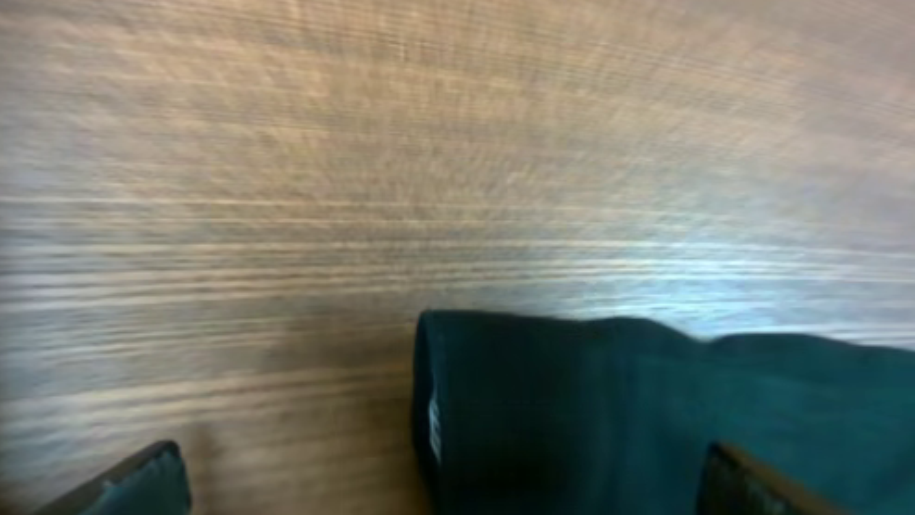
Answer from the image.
the dark cloth @ (586, 406) lateral offset from the jaws (cm; positive means right):
+3
end effector advance needed to reach the dark cloth @ (586, 406) (cm):
4
